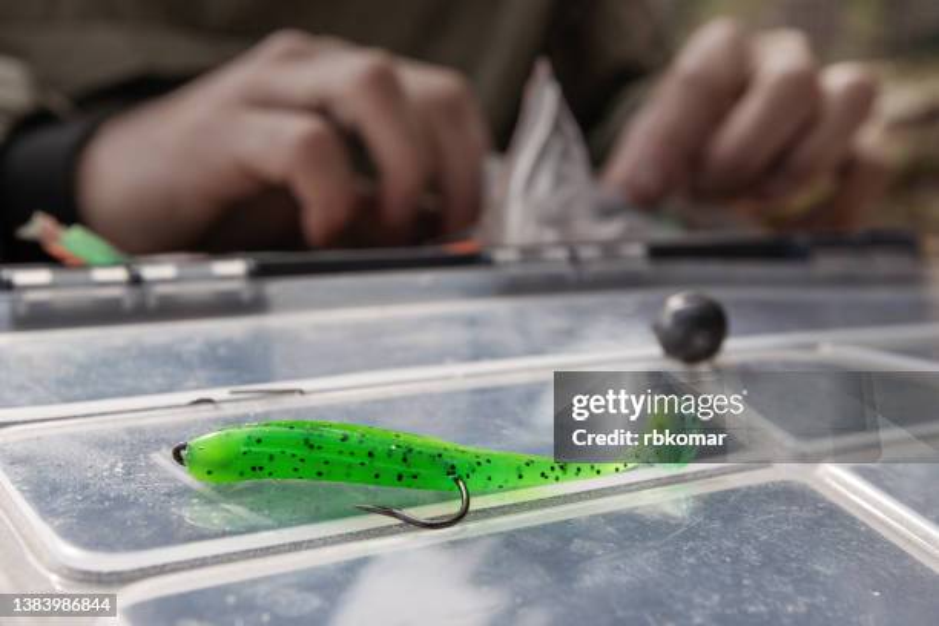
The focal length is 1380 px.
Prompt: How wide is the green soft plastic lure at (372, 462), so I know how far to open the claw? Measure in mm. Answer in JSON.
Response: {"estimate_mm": 14}

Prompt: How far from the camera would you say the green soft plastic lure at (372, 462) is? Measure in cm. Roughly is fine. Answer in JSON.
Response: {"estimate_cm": 24}

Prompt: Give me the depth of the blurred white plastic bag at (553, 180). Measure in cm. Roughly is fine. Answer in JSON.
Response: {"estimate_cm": 45}

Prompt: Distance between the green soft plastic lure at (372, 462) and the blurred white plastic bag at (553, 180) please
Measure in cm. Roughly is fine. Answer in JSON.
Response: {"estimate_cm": 23}

